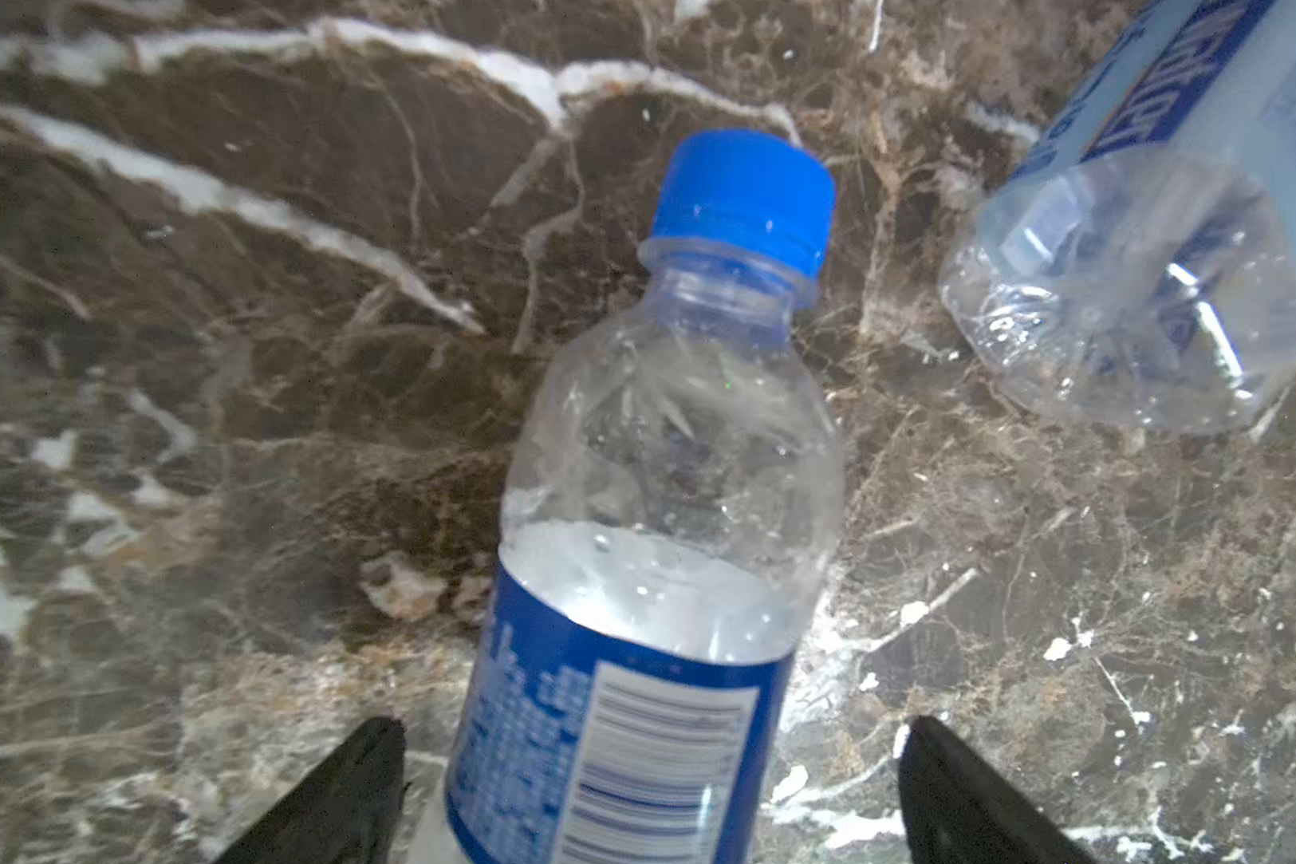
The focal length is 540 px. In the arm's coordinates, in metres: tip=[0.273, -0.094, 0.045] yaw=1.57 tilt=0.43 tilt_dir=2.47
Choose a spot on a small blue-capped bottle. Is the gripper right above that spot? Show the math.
Small blue-capped bottle: at (606, 723)
Where the gripper would land: (647, 756)
Error right in the image ~ -0.010 m
Error up in the image ~ 0.018 m
Image right, in the arm's axes = (cos(yaw), sin(yaw)) = (cos(1.57), sin(1.57)) = (0.001, 1.000)
Image up, in the arm's axes = (-sin(yaw), cos(yaw)) = (-1.000, 0.001)
Move = error right * image right + error up * image up = -0.010 * (0.001, 1.000) + 0.018 * (-1.000, 0.001) = (-0.018, -0.010) m
Goal = tip + move = (0.273, -0.094) + (-0.018, -0.010) = (0.255, -0.104) m
Distance to move = sqrt((-0.018)**2 + (-0.010)**2) = 0.021 m
Lined up (within 0.02 m)? 0.021 >= 0.02, so no
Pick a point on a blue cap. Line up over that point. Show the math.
Blue cap: at (750, 195)
Where the gripper would land: (647, 756)
Error right in the image ~ 0.016 m
Error up in the image ~ 0.088 m
Image right, in the arm's axes = (cos(yaw), sin(yaw)) = (cos(1.57), sin(1.57)) = (0.001, 1.000)
Image up, in the arm's axes = (-sin(yaw), cos(yaw)) = (-1.000, 0.001)
Move = error right * image right + error up * image up = 0.016 * (0.001, 1.000) + 0.088 * (-1.000, 0.001) = (-0.088, 0.016) m
Goal = tip + move = (0.273, -0.094) + (-0.088, 0.016) = (0.185, -0.078) m
Distance to move = sqrt((-0.088)**2 + 0.016**2) = 0.089 m
Lined up already (within 0.02 m)? 0.089 >= 0.02, so no
